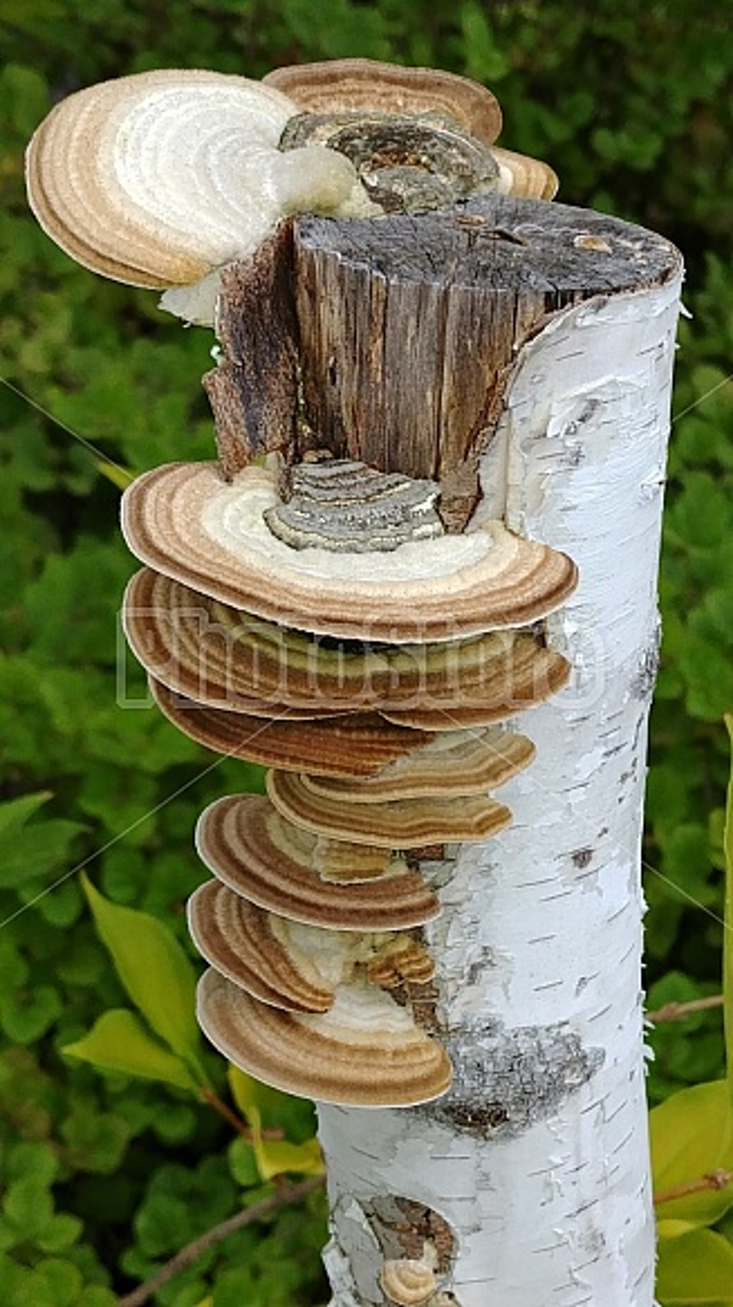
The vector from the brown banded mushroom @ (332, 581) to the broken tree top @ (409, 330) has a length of 7.5 cm.
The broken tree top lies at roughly 54.5 cm from the camera.
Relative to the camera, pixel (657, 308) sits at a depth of 54.5 cm.
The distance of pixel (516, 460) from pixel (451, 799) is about 9.3 cm.
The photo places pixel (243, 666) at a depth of 53.7 cm.
